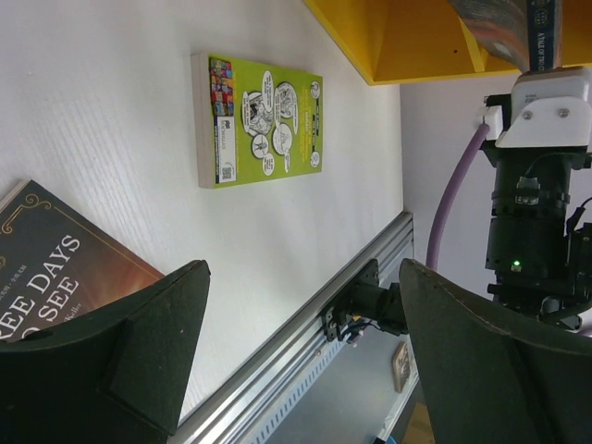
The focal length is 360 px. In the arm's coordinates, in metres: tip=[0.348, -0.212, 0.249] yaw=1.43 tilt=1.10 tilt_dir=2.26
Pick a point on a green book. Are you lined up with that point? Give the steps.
Green book: pixel (257, 110)
Going straight down, the gripper lands at: (80, 222)
Gap right in the picture: about 0.184 m
Gap up in the picture: about 0.106 m
Picture right, in the arm's axes = (cos(yaw), sin(yaw)) = (cos(1.43), sin(1.43)) = (0.140, 0.990)
Picture up, in the arm's axes = (-sin(yaw), cos(yaw)) = (-0.990, 0.140)
Move = gap right * picture right + gap up * picture up = 0.184 * (0.140, 0.990) + 0.106 * (-0.990, 0.140) = (-0.079, 0.197) m
New position = tip + move = (0.348, -0.212) + (-0.079, 0.197) = (0.269, -0.015) m
Distance to move = sqrt((-0.079)^2 + 0.197^2) = 0.212 m
Lined up (within 0.02 m)? 0.212 >= 0.02, so no
